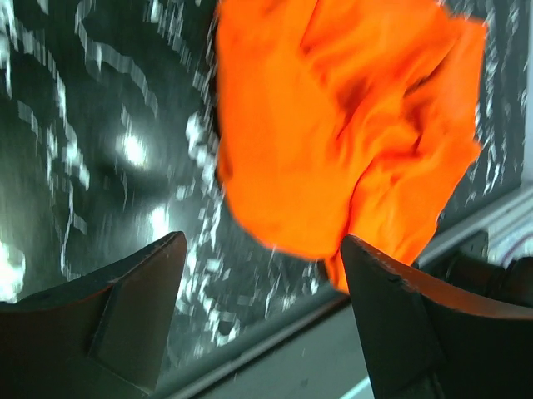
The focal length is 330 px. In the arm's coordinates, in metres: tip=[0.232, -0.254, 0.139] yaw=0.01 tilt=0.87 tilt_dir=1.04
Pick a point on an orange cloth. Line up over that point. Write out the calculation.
Orange cloth: at (348, 97)
Going straight down, the gripper lands at: (179, 204)
Error right in the image ≈ 0.148 m
Error up in the image ≈ 0.093 m
Image right, in the arm's axes = (cos(yaw), sin(yaw)) = (cos(0.01), sin(0.01)) = (1.000, 0.010)
Image up, in the arm's axes = (-sin(yaw), cos(yaw)) = (-0.010, 1.000)
Move = error right · image right + error up · image up = 0.148 · (1.000, 0.010) + 0.093 · (-0.010, 1.000) = (0.147, 0.094) m
New position = tip + move = (0.232, -0.254) + (0.147, 0.094) = (0.379, -0.160) m
Length of the move = √(0.147² + 0.094²) = 0.174 m
Lined up before the move (within 0.02 m)? 0.174 ≥ 0.02, so no
